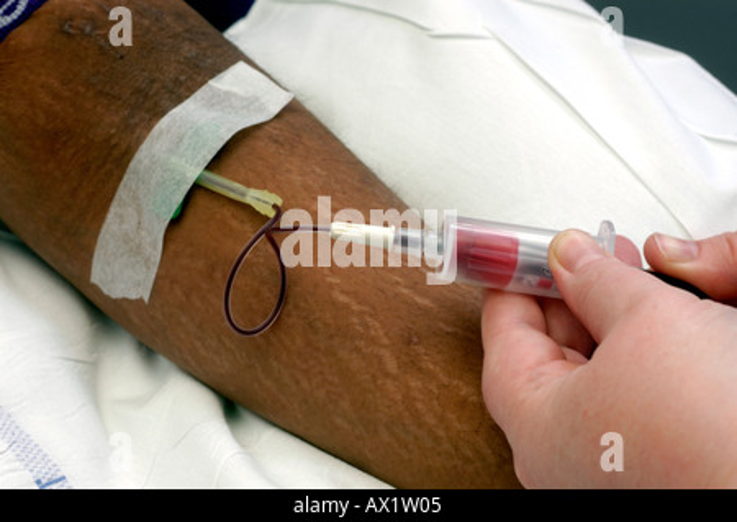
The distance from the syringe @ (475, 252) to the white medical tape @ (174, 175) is 10.3 cm.
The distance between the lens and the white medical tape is 32.2 cm.
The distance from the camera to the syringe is 29.0 cm.
